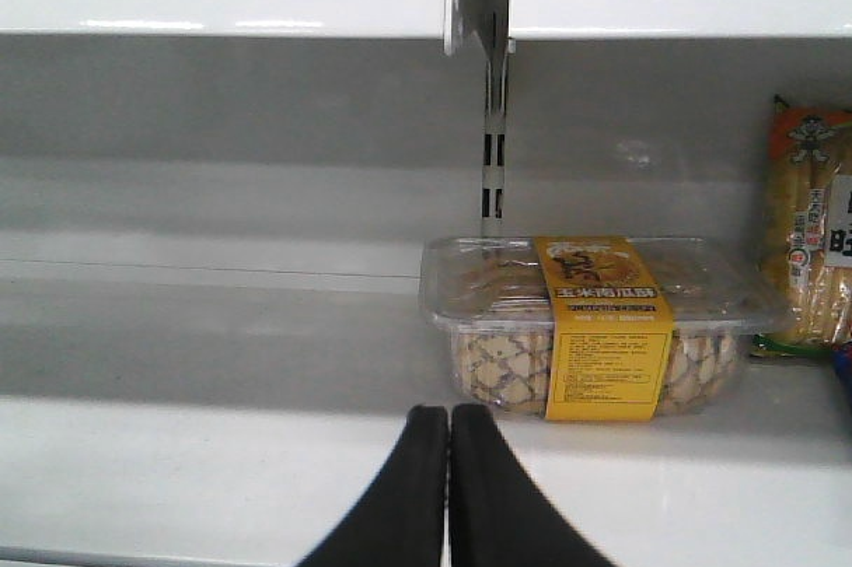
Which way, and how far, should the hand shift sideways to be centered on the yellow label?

Approximately 93 millimeters right.

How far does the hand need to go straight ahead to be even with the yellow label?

Something like 286 millimeters.

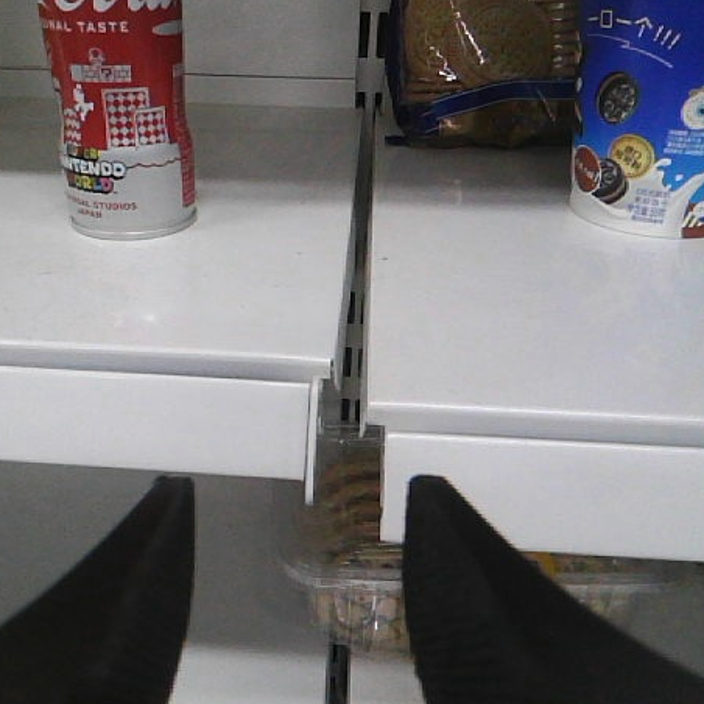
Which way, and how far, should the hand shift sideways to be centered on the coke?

Approximately 65 millimeters left.

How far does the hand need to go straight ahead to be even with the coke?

Something like 193 millimeters.

